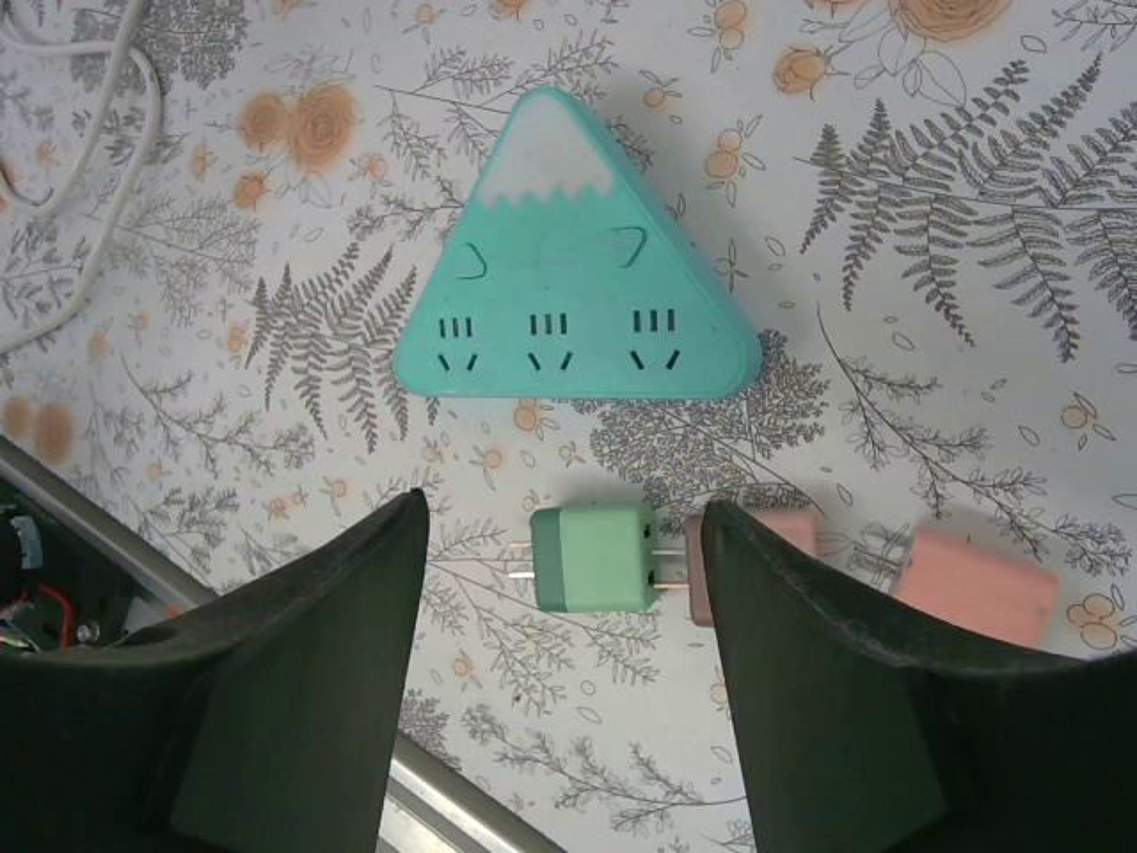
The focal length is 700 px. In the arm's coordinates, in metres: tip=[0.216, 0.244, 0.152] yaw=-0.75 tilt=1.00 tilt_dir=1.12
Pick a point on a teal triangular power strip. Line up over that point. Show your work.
Teal triangular power strip: at (571, 288)
Where the gripper would land: (712, 493)
Offset right in the picture: about -0.044 m
Offset up in the picture: about 0.077 m
Picture right, in the arm's axes = (cos(yaw), sin(yaw)) = (cos(-0.75), sin(-0.75)) = (0.732, -0.682)
Picture up, in the arm's axes = (-sin(yaw), cos(yaw)) = (0.682, 0.732)
Move = offset right * picture right + offset up * picture up = -0.044 * (0.732, -0.682) + 0.077 * (0.682, 0.732) = (0.020, 0.086) m
Target = tip + move = (0.216, 0.244) + (0.020, 0.086) = (0.236, 0.330) m
Distance to move = sqrt(0.020^2 + 0.086^2) = 0.088 m
Lined up before the move (within 0.02 m)? 0.088 >= 0.02, so no
